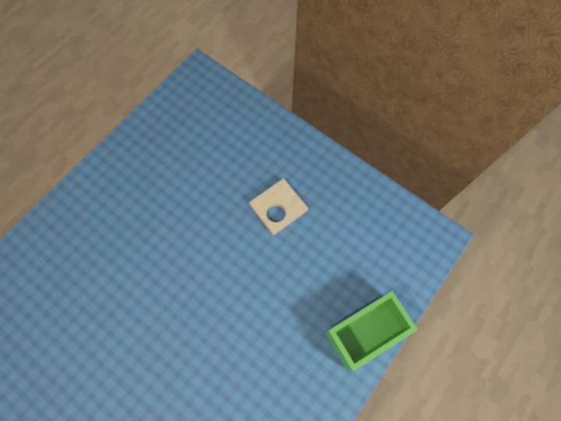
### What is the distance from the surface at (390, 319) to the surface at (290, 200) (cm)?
24.3

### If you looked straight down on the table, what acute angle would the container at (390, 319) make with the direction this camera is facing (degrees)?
59

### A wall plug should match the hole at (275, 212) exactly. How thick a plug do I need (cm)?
3.3

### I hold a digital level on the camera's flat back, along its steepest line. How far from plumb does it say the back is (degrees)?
71

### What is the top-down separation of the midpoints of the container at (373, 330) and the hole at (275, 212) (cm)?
23.2

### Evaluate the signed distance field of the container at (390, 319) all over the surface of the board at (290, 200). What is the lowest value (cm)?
17.1

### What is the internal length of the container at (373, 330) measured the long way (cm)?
9.5

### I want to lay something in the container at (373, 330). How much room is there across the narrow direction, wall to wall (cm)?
4.9

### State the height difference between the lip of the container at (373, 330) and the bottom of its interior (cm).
4.5

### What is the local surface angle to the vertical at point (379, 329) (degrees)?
90

